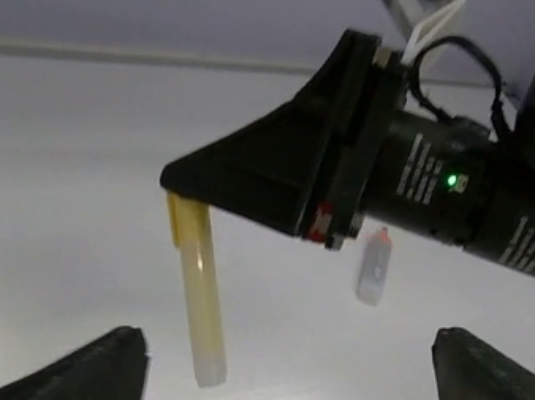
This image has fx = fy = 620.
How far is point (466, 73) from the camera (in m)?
0.98
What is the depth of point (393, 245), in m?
0.66
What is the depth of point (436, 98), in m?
0.90
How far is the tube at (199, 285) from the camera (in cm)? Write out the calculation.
Physical span: about 10.6 cm
Edge pixels: (187, 200), (213, 385)
Apparent span = sqrt((213 - 187)^2 + (385 - 200)^2) = 187 px
Distance from the camera = focal length * physical span / apparent span = 620 * 10.6 / 187 = 35.1 cm
